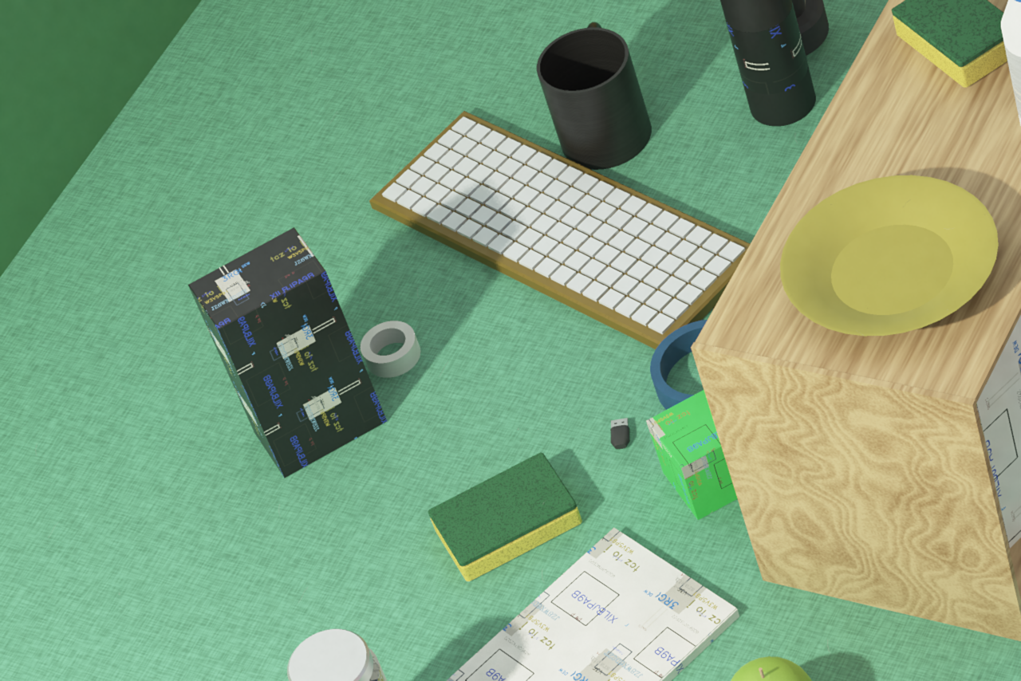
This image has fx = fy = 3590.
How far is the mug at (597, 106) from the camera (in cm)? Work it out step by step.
Real size ≈ 12.6 cm
Edge pixels: (573, 31), (616, 166)
Size in the image = √((616 - 573)² + (166 - 31)²) = 142 px
Distance from the camera = focal length × real size / size in the image = 3590 × 12.6 / 142 = 318.5 cm
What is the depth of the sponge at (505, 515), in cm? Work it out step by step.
Real size ≈ 10.8 cm
Edge pixels: (446, 546), (564, 485)
Size in the image = √((564 - 446)² + (546 - 485)²) = 133 px
Distance from the camera = focal length × real size / size in the image = 3590 × 10.8 / 133 = 291.5 cm
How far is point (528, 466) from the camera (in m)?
2.950
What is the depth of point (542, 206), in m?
3.167
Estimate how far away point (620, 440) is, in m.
2.969
